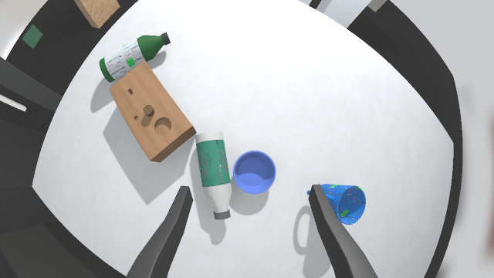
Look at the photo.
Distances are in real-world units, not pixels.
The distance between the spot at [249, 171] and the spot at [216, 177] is 8 centimetres.
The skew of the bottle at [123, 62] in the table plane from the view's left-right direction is 29 degrees.
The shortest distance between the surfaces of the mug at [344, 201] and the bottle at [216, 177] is 14 centimetres.
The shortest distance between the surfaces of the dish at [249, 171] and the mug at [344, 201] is 7 centimetres.
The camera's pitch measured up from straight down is 13 degrees.
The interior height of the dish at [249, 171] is 3 centimetres.
